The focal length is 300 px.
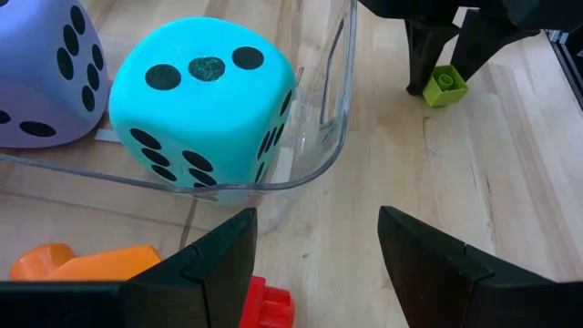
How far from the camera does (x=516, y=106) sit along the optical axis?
0.30m

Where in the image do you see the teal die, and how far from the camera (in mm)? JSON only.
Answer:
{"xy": [201, 115], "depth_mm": 135}

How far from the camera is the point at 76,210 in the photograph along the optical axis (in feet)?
0.61

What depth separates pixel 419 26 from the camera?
21.8 cm

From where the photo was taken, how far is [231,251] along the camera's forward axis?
74 millimetres

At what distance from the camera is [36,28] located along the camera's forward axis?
0.16 meters

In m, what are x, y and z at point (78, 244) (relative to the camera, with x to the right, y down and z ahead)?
(-0.130, 0.047, 0.177)

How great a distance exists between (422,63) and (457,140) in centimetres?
7.6

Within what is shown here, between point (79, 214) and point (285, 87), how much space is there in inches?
6.01

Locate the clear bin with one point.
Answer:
(337, 137)

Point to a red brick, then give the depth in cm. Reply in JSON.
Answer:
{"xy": [264, 305], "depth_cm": 15.4}

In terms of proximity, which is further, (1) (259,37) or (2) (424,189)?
(2) (424,189)

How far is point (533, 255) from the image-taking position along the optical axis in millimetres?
222

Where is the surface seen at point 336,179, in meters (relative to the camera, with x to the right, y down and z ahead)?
(0.032, 0.009, 0.225)

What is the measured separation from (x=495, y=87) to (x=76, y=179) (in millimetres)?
382

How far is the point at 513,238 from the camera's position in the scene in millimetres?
226

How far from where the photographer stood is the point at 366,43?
0.30 meters

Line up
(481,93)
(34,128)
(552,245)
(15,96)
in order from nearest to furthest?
(15,96) → (34,128) → (552,245) → (481,93)

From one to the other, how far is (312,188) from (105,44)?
8.50 inches

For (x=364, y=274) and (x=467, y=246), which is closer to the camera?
(x=467, y=246)
